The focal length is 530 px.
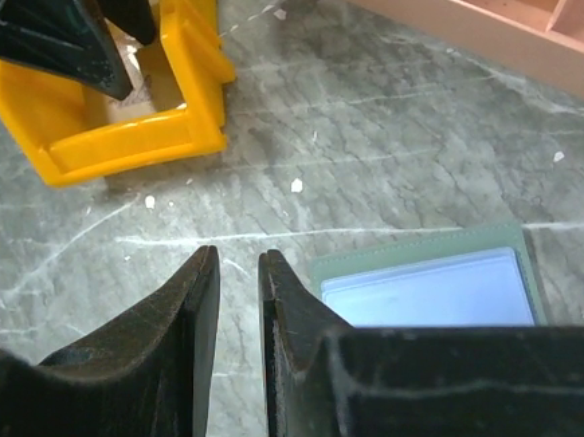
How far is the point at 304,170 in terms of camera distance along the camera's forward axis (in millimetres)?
298

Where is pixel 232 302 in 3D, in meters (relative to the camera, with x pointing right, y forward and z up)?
(-0.033, 0.294, -0.046)

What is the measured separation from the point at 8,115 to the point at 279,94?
0.505 ft

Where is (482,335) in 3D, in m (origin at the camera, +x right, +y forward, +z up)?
(0.012, 0.036, -0.008)

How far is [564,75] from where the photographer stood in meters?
0.252

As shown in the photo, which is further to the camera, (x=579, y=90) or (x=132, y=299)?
(x=132, y=299)

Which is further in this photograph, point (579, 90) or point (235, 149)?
point (235, 149)

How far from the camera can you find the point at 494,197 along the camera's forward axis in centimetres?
26.6

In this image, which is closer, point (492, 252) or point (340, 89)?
point (492, 252)

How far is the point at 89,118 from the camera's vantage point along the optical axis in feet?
1.103

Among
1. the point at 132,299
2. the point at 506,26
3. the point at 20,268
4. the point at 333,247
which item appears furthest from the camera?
the point at 20,268

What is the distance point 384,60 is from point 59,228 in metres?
0.231

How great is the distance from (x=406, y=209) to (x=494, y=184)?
0.146 ft

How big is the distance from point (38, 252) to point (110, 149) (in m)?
0.102

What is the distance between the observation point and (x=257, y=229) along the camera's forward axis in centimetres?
29.9

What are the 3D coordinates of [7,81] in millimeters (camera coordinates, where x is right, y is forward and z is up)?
(-158, 279, 76)

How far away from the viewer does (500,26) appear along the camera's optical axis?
0.796ft

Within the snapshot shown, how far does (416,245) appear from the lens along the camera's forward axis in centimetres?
27.1

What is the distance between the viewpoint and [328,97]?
303 millimetres

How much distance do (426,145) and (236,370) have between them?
156 millimetres

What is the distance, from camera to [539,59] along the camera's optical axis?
0.825 feet

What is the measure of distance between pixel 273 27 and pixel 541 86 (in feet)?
0.513

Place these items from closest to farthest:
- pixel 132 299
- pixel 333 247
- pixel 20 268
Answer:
1. pixel 333 247
2. pixel 132 299
3. pixel 20 268
